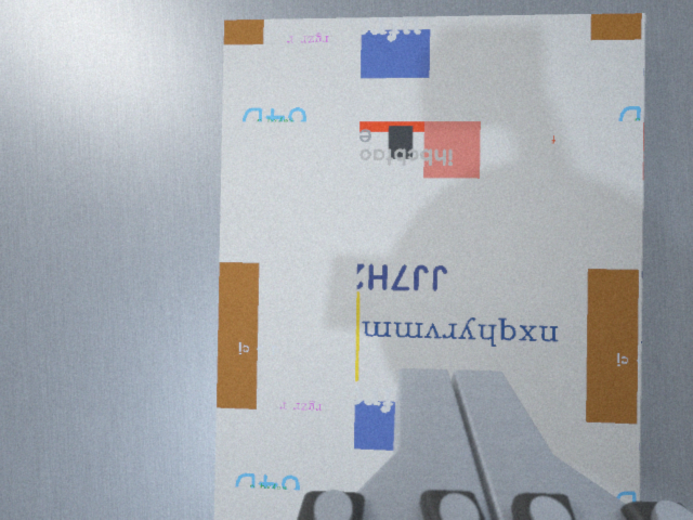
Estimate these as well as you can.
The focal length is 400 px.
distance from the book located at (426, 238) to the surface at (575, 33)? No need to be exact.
~8 cm
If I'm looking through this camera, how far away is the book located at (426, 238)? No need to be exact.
13 cm.
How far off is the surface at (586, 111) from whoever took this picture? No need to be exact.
That's 13 cm.
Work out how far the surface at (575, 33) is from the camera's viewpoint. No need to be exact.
Close to 13 cm.
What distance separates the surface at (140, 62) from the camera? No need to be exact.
Close to 15 cm.
